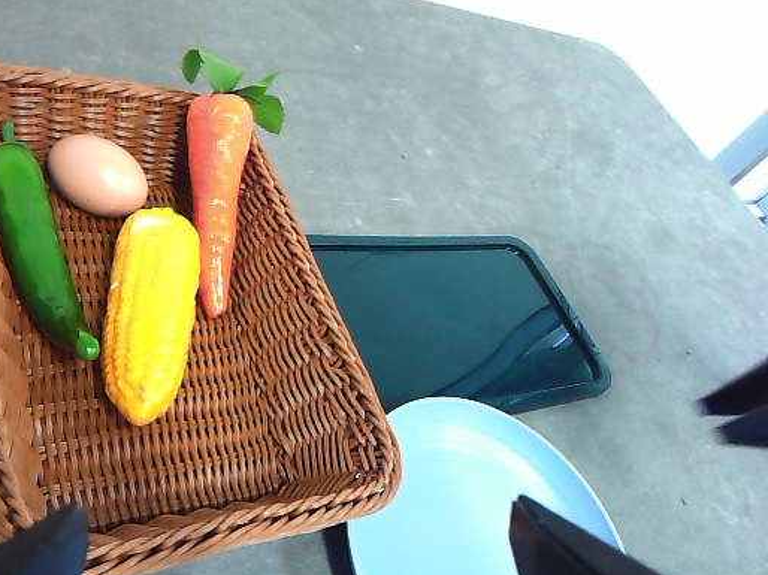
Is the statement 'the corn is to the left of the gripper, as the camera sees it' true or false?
true
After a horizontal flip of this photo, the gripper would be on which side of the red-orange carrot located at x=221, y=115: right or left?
left
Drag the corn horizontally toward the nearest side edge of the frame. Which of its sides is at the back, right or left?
right
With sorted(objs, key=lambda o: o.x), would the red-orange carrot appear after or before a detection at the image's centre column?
before
